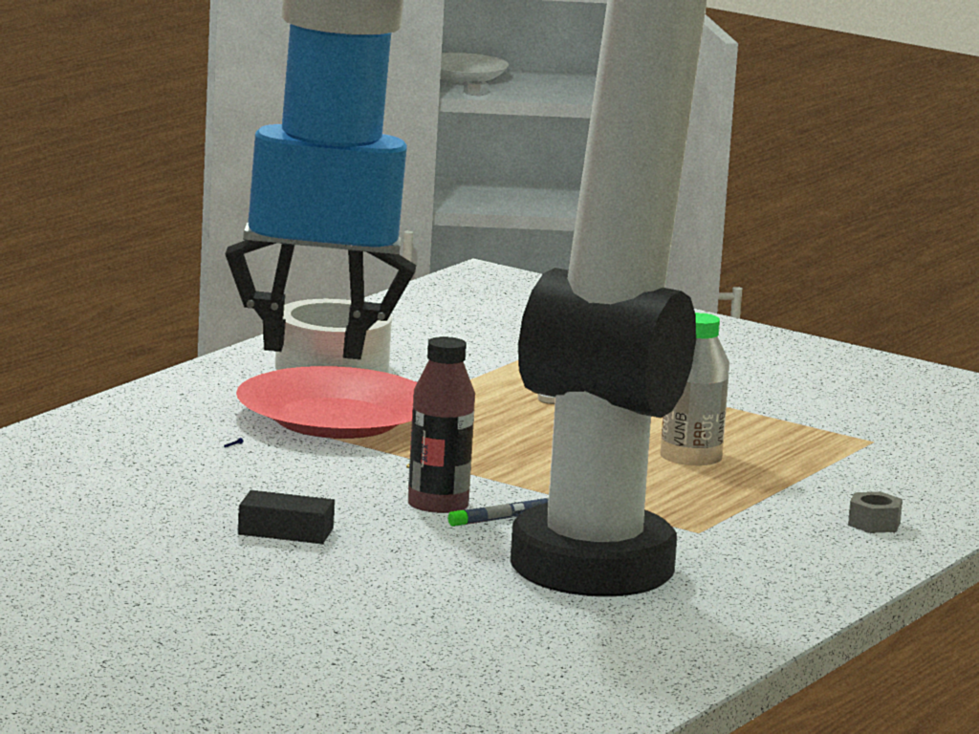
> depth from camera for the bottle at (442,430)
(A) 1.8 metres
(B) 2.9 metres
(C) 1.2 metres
(B) 2.9 metres
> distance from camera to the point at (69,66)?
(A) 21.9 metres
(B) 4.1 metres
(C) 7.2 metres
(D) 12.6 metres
(C) 7.2 metres
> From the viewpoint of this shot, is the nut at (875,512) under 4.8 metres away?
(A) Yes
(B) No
(A) Yes
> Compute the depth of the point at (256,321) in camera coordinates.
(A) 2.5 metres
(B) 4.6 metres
(B) 4.6 metres
